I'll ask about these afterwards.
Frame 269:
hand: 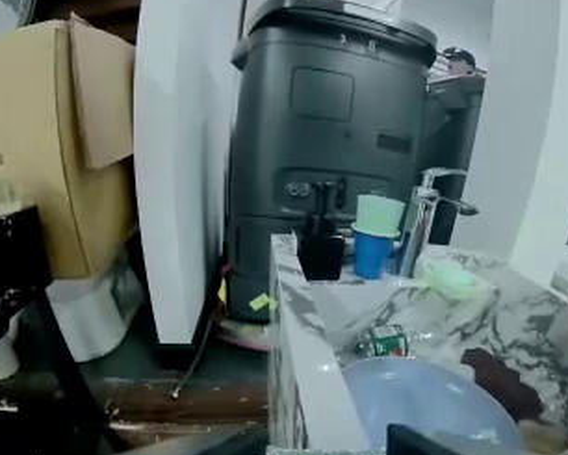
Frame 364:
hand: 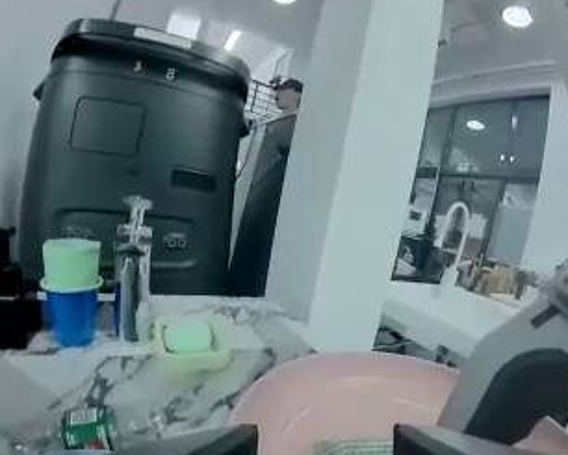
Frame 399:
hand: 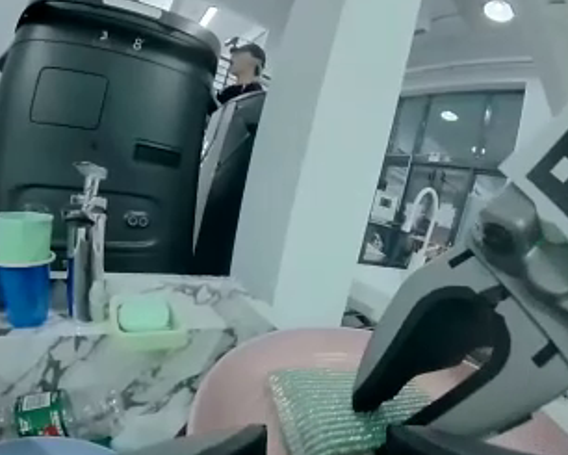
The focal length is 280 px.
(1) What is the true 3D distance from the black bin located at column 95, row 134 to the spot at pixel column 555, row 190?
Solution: A straight line from the black bin located at column 95, row 134 to the spot at pixel column 555, row 190 would be 75.4 cm long.
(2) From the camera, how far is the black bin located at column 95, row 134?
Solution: The estimated depth of the black bin located at column 95, row 134 from the camera is 59.0 cm.
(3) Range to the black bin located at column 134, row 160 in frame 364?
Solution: The black bin located at column 134, row 160 in frame 364 is at a depth of 64.6 cm.
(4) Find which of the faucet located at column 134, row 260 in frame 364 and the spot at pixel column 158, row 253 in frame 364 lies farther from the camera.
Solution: Between the faucet located at column 134, row 260 in frame 364 and the spot at pixel column 158, row 253 in frame 364, the more distant from the lens is the spot at pixel column 158, row 253 in frame 364.
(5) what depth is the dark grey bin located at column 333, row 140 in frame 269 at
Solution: The camera is separated from the dark grey bin located at column 333, row 140 in frame 269 by 74.0 cm.
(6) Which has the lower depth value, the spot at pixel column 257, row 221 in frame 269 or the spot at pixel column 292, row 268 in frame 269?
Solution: Of the spot at pixel column 292, row 268 in frame 269 and the spot at pixel column 257, row 221 in frame 269, the one nearer the lens is the spot at pixel column 292, row 268 in frame 269.
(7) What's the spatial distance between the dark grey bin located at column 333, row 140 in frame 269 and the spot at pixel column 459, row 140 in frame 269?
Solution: From the dark grey bin located at column 333, row 140 in frame 269 to the spot at pixel column 459, row 140 in frame 269 it is 53.5 cm.
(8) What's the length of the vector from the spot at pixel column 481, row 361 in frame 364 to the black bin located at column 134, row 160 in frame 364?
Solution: Going straight from the spot at pixel column 481, row 361 in frame 364 to the black bin located at column 134, row 160 in frame 364 covers 73.5 cm.
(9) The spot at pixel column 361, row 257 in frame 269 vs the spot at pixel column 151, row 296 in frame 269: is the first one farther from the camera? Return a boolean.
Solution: False
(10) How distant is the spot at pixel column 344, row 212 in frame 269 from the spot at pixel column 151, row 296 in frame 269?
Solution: From the spot at pixel column 151, row 296 in frame 269 to the spot at pixel column 344, row 212 in frame 269 it is 57.7 cm.
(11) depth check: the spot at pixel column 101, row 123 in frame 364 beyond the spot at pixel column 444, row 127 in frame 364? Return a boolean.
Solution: False
